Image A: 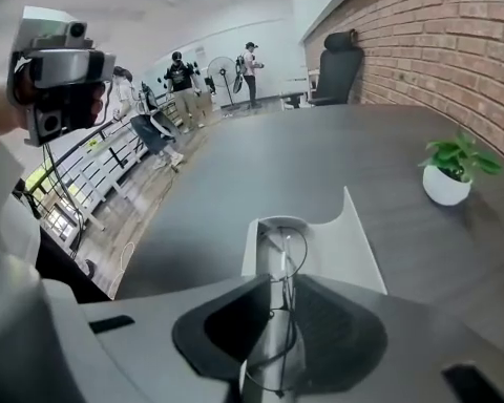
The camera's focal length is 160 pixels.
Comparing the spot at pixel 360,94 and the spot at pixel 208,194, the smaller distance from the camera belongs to the spot at pixel 208,194.
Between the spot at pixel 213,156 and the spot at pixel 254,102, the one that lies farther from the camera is the spot at pixel 254,102.
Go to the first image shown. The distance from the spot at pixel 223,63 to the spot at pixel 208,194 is five thousand one hundred forty-one millimetres.
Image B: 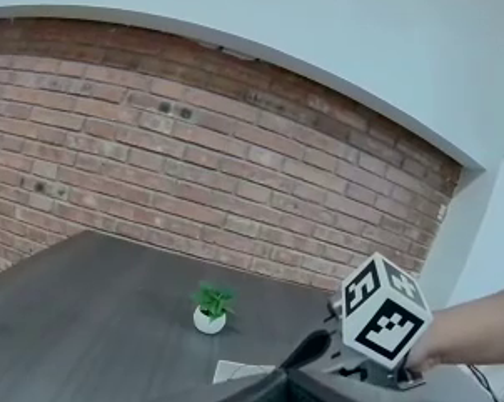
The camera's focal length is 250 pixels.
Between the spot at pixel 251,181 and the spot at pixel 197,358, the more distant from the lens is the spot at pixel 251,181.
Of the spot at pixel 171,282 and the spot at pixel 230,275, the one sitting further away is the spot at pixel 230,275.
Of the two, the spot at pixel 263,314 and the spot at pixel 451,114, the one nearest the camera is the spot at pixel 263,314.
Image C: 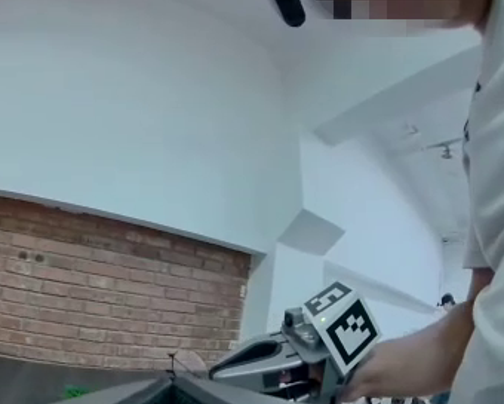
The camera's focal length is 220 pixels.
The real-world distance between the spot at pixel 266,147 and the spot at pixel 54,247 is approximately one thousand two hundred forty-six millimetres.
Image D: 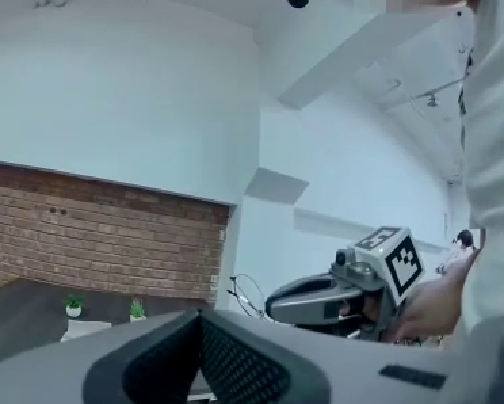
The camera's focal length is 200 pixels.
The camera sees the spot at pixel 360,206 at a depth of one thousand nine hundred seven millimetres.
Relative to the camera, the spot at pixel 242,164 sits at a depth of one thousand three hundred thirty-eight millimetres.
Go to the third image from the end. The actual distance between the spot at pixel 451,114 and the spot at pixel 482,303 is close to seven hundred eighty-eight millimetres.
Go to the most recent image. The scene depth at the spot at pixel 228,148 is one thousand three hundred twenty-one millimetres.
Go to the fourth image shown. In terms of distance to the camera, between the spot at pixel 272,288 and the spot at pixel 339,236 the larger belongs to the spot at pixel 339,236.
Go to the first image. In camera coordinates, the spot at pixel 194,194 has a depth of two hundred fifty-nine millimetres.
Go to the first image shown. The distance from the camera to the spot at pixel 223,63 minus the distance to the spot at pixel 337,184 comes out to three thousand four hundred six millimetres.
